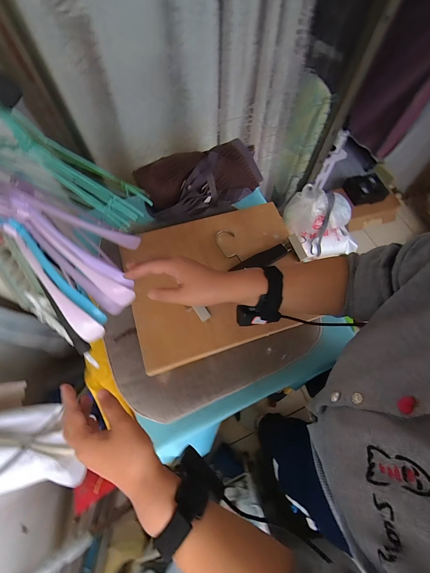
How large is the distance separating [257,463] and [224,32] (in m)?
1.479

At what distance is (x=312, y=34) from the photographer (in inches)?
47.69

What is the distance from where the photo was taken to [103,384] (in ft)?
2.374

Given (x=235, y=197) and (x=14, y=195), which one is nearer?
(x=14, y=195)

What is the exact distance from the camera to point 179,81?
68.8 centimetres

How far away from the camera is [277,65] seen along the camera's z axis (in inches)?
27.16

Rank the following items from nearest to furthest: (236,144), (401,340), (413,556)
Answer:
(413,556) → (401,340) → (236,144)

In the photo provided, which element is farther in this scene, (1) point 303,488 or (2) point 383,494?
(1) point 303,488

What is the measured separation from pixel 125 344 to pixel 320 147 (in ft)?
3.401

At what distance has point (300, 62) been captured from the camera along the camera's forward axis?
33.15 inches

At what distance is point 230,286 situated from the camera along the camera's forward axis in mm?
347

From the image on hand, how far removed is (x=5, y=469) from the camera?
1.505 feet

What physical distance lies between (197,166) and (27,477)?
2.407 feet

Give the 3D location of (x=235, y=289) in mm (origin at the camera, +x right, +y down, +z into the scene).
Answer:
(28, 5, 348)

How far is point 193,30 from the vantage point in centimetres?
62.8

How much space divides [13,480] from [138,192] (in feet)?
1.951

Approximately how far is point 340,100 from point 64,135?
0.883 m

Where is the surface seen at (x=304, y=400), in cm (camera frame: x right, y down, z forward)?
(41.9, 53.2, 117.6)

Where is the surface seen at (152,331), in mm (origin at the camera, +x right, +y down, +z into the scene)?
(-116, 84, 469)

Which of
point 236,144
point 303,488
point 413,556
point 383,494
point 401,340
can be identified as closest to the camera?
point 413,556

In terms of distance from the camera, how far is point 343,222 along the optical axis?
1.129 m

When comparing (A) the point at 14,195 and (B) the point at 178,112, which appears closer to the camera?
(A) the point at 14,195

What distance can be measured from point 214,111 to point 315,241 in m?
0.704
